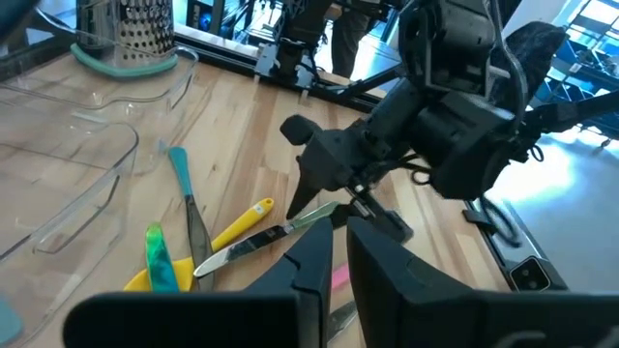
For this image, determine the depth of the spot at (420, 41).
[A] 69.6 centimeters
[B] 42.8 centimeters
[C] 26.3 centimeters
[C]
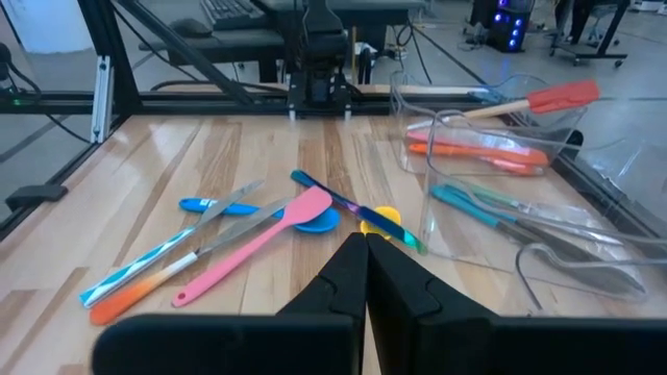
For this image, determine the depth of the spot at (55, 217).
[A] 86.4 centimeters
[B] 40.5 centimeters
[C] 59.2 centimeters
[B]
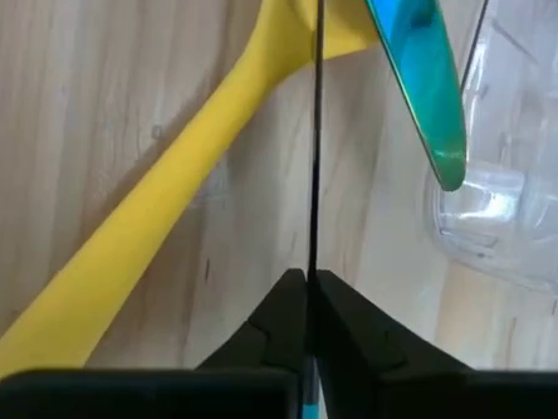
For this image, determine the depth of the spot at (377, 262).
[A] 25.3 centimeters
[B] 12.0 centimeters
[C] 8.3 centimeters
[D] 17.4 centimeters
[B]
